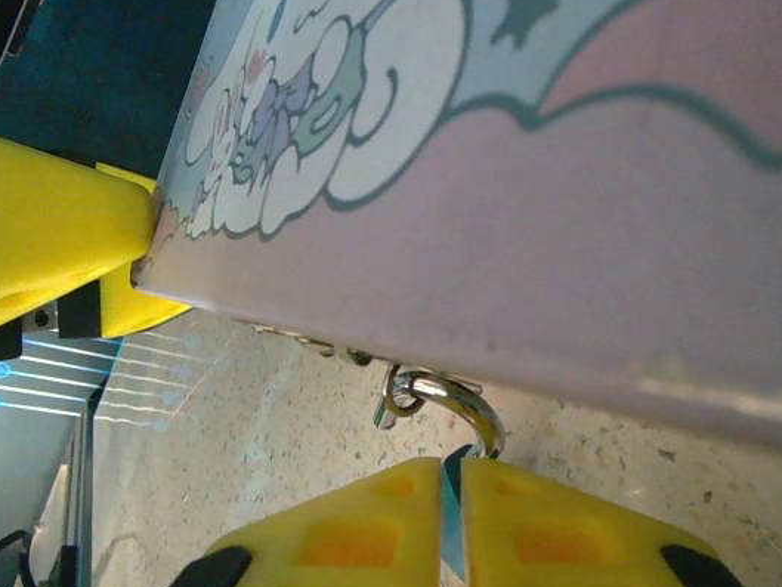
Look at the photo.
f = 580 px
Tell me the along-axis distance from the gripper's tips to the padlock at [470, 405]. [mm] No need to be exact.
20 millimeters
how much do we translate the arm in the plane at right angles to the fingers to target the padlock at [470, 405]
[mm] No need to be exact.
4 millimeters to the right, then 0 millimeters up
